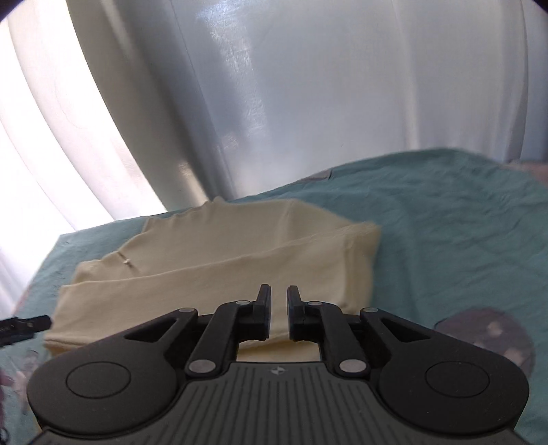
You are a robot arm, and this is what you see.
### Work out whether point [153, 210] or point [234, 55] is the more distant one.
point [153, 210]

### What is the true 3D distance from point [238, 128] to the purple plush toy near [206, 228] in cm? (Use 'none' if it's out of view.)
none

